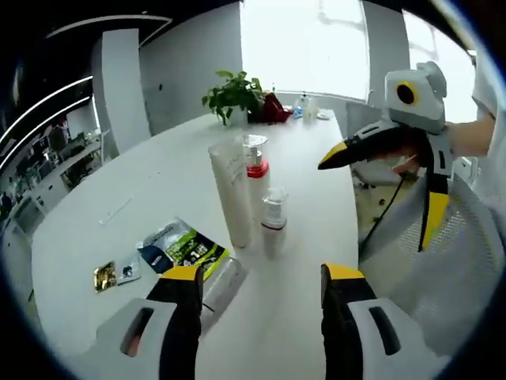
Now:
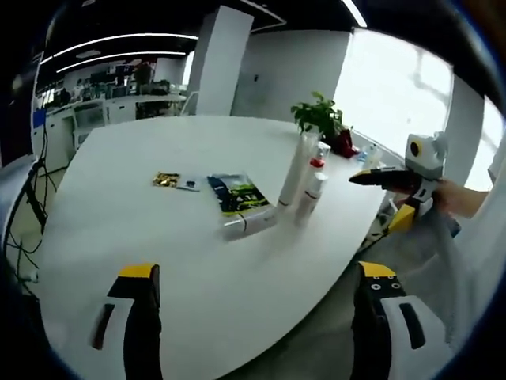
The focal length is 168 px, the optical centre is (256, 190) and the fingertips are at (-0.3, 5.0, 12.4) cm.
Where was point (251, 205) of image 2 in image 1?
[203, 264]
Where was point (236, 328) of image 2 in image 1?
out of view
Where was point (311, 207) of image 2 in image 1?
[280, 233]
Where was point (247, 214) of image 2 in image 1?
[204, 287]
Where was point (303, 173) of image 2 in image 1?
[245, 194]
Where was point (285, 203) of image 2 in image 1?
[242, 246]
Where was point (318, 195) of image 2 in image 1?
[281, 223]
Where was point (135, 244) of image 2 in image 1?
out of view
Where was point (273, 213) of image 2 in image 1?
[235, 269]
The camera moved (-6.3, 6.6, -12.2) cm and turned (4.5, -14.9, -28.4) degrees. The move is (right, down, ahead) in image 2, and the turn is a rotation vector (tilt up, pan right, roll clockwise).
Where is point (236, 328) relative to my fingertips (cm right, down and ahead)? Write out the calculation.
In image 1: out of view, so can't triangulate
Depth: about 16.0 cm
Right of the camera: about -2.5 cm
Down from the camera: about 17.7 cm
From the fingertips = (right, down, depth) - fingertips = (-2.5, 17.7, 16.0) - (-0.3, 5.0, 12.4) = (-2.2, 12.7, 3.6) cm
Between the fingers? no
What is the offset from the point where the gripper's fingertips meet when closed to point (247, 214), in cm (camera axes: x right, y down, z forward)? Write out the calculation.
In image 1: (204, 287)
Lens distortion: too large to triangulate
Depth: about 31.4 cm
Right of the camera = (x - centre x) * depth / focal length = (247 - 256) * 31.4 / 168 = -1.7 cm
Down from the camera = (y - centre y) * depth / focal length = (214 - 190) * 31.4 / 168 = 4.5 cm
From the fingertips = (right, down, depth) - fingertips = (-1.7, 4.5, 31.4) - (-0.3, 5.0, 12.4) = (-1.4, -0.5, 19.0) cm
Between the fingers? no
